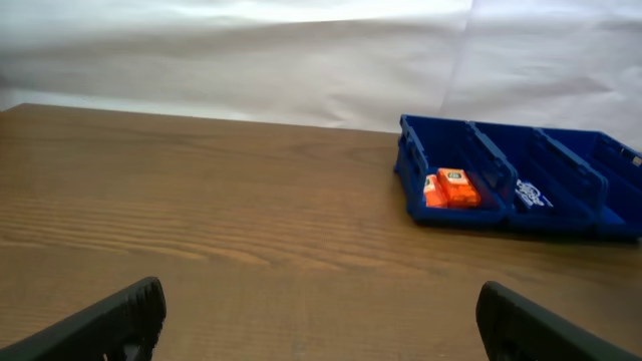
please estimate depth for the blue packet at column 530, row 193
Around 0.417m.
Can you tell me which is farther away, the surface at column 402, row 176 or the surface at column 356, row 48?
The surface at column 356, row 48.
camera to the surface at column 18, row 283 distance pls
Around 0.287m.
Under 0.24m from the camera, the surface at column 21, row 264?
No.
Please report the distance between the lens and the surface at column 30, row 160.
Around 0.454m.
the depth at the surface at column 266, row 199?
Around 0.419m.
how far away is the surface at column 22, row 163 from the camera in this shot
Around 0.445m.
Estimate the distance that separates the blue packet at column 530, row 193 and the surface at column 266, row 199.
Around 0.341m.
